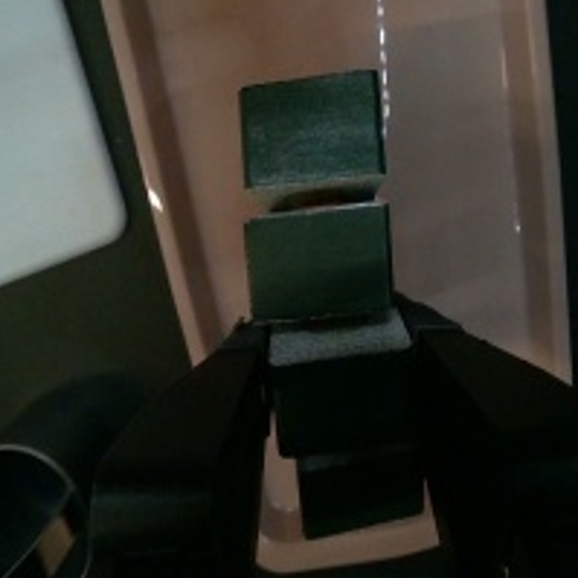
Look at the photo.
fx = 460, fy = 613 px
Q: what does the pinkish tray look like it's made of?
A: it looks like shiny plastic.
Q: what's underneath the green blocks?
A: a pinkish tray
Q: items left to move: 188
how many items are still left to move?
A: 188 items
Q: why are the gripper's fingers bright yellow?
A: they aren't yellow, the gripper's fingers are black.
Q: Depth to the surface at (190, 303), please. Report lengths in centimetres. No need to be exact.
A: 19
